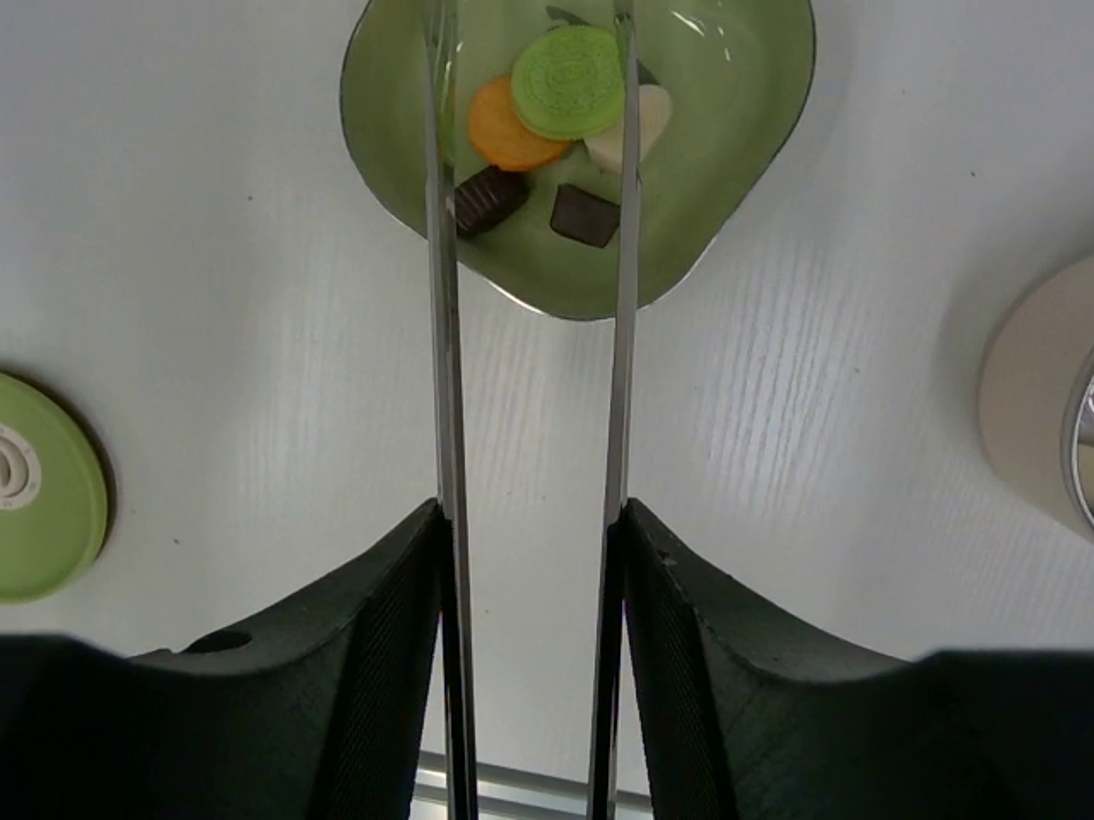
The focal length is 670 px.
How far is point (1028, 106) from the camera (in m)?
0.24
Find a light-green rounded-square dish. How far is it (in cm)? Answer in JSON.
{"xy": [735, 103], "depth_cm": 24.6}
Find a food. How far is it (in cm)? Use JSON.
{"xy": [505, 125], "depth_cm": 24.2}
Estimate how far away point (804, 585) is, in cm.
29.7
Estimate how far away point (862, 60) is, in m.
0.25
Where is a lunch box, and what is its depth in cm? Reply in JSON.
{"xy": [1035, 402], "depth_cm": 22.8}
